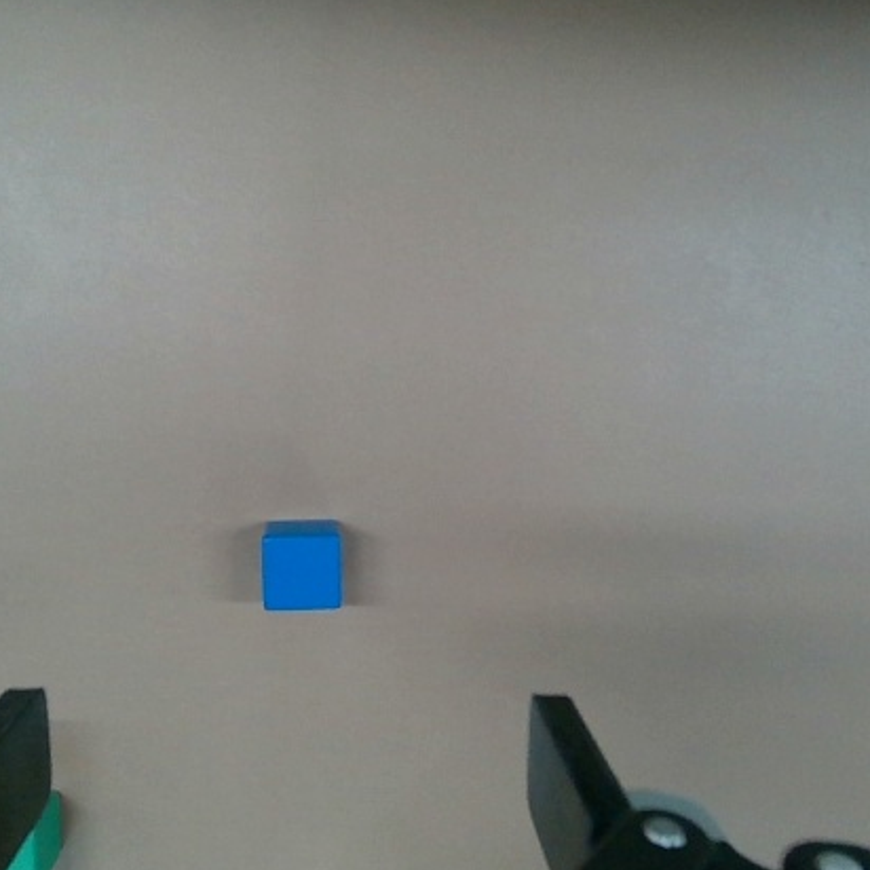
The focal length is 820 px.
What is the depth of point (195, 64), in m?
0.54
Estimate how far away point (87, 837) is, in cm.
59.4
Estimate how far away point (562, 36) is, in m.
0.54
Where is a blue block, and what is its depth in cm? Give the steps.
Pixel: (300, 550)
Edges: (300, 523), (303, 609)
Apparent span = sqrt((303 - 300)**2 + (609 - 523)**2) = 86 px
Real span ~ 5.6 cm
Distance = focal length * real span / apparent span = 820 * 5.6 / 86 = 53.4 cm
